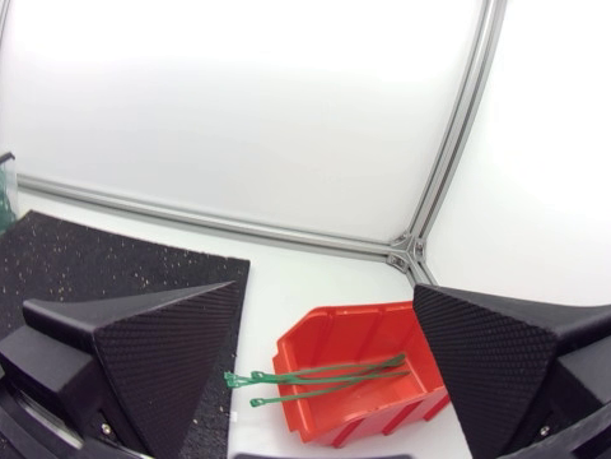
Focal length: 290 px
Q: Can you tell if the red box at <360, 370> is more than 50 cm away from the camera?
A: no
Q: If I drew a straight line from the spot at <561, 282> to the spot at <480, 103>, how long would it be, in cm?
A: 39.8 cm
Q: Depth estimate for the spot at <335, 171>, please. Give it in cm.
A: 61.1 cm
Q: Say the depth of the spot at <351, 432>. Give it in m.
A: 0.249 m
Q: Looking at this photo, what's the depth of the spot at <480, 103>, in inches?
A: 18.9 in
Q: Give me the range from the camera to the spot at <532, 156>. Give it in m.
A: 0.344 m
